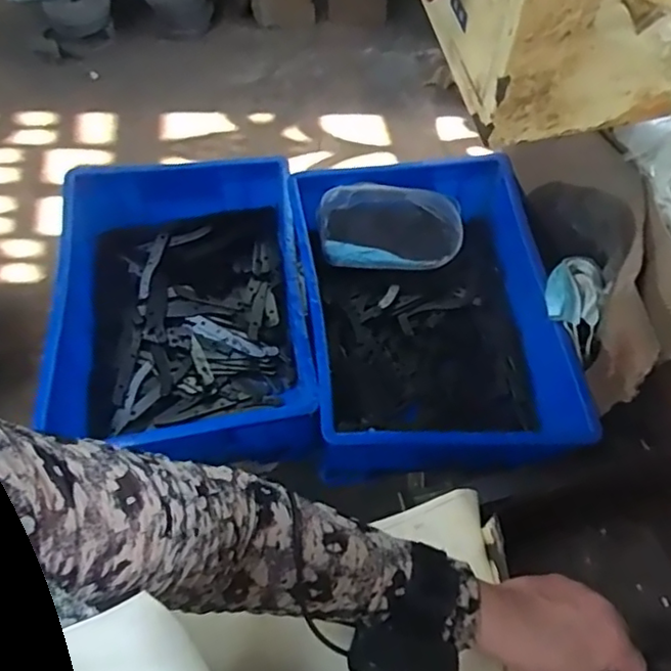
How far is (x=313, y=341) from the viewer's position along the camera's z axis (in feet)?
2.261

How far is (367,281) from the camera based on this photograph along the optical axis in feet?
2.814

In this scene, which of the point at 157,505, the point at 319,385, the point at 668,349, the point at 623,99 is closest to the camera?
the point at 157,505

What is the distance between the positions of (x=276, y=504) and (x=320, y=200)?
520mm

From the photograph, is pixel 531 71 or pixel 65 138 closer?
pixel 531 71

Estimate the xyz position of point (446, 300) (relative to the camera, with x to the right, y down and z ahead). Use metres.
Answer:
(0.154, -0.049, 0.848)

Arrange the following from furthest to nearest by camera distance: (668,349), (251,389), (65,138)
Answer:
1. (65,138)
2. (251,389)
3. (668,349)

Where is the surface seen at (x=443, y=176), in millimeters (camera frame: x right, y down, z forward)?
(147, -216, 833)

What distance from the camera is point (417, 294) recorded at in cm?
85.1

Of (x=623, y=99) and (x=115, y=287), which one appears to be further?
(x=115, y=287)

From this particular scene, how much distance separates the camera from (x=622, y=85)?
456 millimetres

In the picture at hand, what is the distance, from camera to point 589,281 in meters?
0.693

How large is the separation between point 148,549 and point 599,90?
0.438 meters

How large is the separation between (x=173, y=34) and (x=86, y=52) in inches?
12.00

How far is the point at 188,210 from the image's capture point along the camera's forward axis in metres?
0.890

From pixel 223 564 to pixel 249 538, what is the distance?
0.070 feet

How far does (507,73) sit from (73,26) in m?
1.988

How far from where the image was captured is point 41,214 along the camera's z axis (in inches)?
67.29

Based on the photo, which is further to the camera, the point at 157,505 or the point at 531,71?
the point at 531,71

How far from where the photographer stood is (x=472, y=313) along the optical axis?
839mm

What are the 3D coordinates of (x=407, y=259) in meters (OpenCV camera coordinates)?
(0.099, -0.105, 0.840)

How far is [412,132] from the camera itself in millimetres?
1943

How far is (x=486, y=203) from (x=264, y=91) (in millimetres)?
1338
